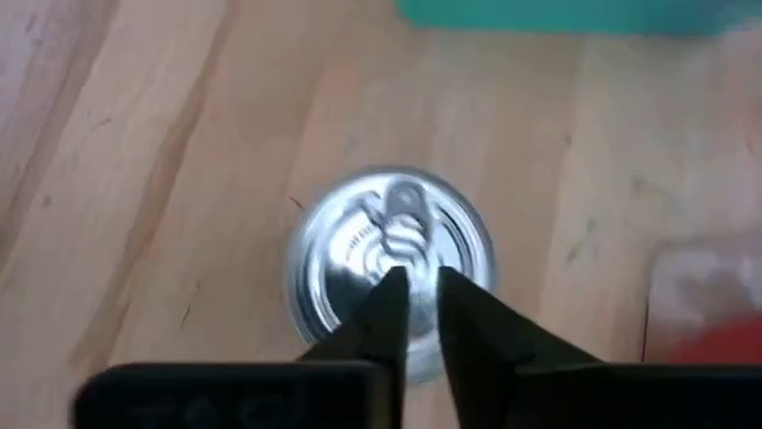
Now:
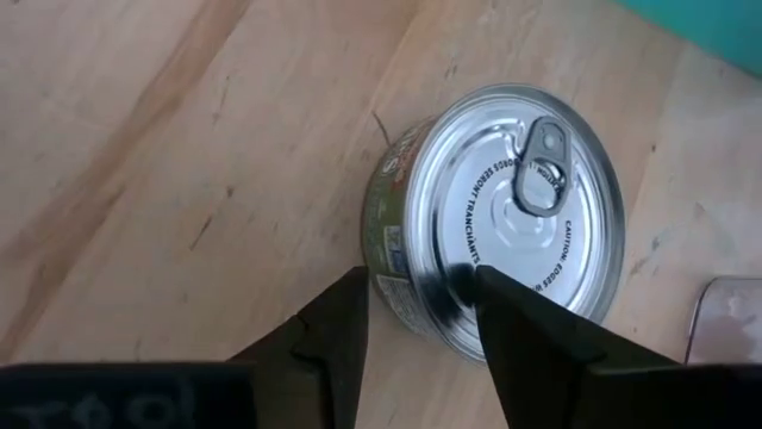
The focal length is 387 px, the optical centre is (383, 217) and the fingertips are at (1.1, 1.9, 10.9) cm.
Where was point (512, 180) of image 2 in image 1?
[381, 238]
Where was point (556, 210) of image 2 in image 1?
[426, 245]
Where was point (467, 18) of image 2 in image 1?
[356, 96]
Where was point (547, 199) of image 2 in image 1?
[418, 238]
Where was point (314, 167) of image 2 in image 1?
[255, 250]
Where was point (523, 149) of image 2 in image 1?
[382, 213]
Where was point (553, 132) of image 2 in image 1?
[408, 192]
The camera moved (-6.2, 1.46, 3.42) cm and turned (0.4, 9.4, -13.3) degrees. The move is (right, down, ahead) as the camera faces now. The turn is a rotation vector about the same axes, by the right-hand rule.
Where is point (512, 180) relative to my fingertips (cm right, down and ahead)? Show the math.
In image 1: (381, 238)
Lens distortion: small
Without the rotation = (381, 238) rotated by (-0.4, -9.4, 13.3) degrees = (312, 233)
Parallax in x = 312 - 512 = -200 px
Pixels from centre = 312 - 383 = -71 px
Depth = (focal length * move right - pixels from centre * move ahead) / parallax = (387 * (-6.2) - (-71) * 3.42) / (-200) = (-2399.4 - (-242.82)) / (-200) = -2156.58 / (-200) = 10.8 cm
Right of the camera = (x - centre x) * depth / focal length = (512 - 383) * 10.8 / 387 = 3.6 cm
Down from the camera = (y - centre y) * depth / focal length = (180 - 217) * 10.8 / 387 = -1.0 cm
Offset = (right, down, depth) - fingertips = (3.6, -1.0, 10.8) - (1.1, 1.9, 10.9) = (2.5, -2.9, -0.1) cm
Between the fingers? no
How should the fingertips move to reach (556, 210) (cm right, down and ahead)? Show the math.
In image 1: (426, 245)
Lens distortion: small
Without the rotation = (426, 245) rotated by (-0.4, -9.4, 13.3) degrees = (355, 249)
Parallax in x = 355 - 556 = -201 px
Pixels from centre = 355 - 383 = -28 px
Depth = (focal length * move right - pixels from centre * move ahead) / parallax = (387 * (-6.2) - (-28) * 3.42) / (-201) = (-2399.4 - (-95.76)) / (-201) = -2303.64 / (-201) = 11.5 cm
Right of the camera = (x - centre x) * depth / focal length = (556 - 383) * 11.5 / 387 = 5.1 cm
Down from the camera = (y - centre y) * depth / focal length = (210 - 217) * 11.5 / 387 = -0.2 cm
Offset = (right, down, depth) - fingertips = (5.1, -0.2, 11.5) - (1.1, 1.9, 10.9) = (4.0, -2.1, 0.6) cm
Between the fingers? maybe
